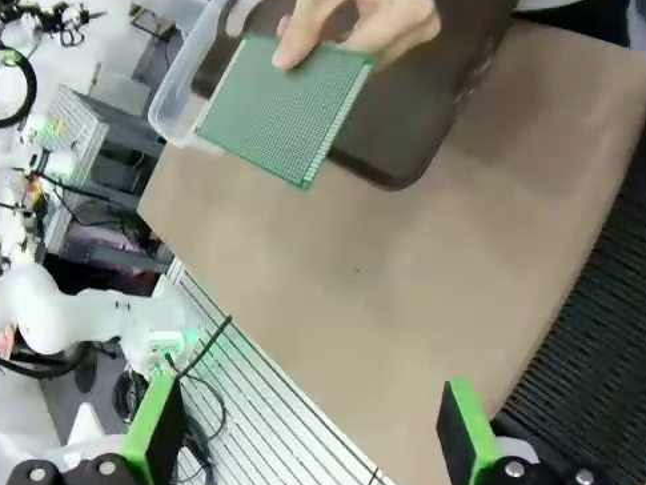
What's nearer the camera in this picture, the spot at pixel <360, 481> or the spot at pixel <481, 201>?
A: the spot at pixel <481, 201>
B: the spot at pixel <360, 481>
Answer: A
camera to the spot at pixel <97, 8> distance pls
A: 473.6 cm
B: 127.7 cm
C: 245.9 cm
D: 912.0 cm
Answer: C
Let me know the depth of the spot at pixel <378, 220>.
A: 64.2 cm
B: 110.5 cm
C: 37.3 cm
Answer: A
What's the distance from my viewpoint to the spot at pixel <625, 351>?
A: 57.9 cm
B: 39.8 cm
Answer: B
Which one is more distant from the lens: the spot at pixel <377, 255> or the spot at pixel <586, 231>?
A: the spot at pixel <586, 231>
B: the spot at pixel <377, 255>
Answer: B
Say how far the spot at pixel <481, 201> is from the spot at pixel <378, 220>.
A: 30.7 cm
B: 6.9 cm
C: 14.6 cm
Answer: C
